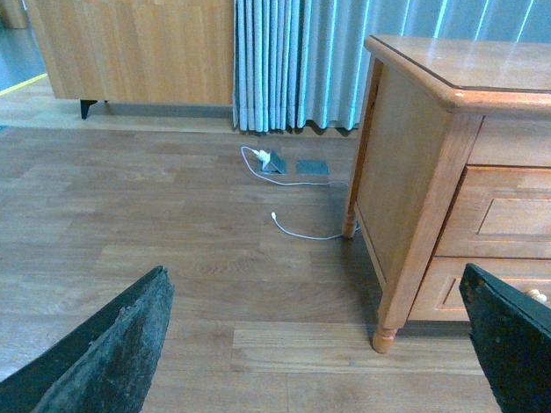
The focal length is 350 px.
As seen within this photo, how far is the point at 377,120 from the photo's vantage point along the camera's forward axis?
70.9 centimetres

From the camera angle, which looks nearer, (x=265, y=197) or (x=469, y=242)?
(x=469, y=242)

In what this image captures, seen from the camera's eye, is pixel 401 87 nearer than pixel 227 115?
Yes

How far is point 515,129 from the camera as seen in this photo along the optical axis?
0.403 m

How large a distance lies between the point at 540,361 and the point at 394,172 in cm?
54.4

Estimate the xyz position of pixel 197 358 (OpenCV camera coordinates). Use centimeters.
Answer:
(-14.8, 28.8, 65.6)

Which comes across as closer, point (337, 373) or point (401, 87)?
point (401, 87)

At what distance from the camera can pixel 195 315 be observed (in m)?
0.745

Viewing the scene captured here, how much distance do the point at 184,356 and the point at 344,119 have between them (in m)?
1.267

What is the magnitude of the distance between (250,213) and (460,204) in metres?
0.679

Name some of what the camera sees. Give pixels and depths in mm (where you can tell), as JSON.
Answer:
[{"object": "small floor socket", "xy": [274, 162], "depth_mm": 1332}, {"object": "white cord", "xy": [301, 236]}, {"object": "wood-plank floor", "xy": [155, 223], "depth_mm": 1006}]

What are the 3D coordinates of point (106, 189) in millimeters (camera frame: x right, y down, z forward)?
(-549, -56, 1139)

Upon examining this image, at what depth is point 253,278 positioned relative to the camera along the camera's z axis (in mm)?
846

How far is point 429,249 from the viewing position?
0.505 metres

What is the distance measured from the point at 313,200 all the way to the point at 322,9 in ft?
2.513

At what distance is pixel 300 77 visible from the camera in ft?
4.803

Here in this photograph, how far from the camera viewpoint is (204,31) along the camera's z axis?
140.0 centimetres

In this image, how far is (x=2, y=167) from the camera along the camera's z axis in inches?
48.21
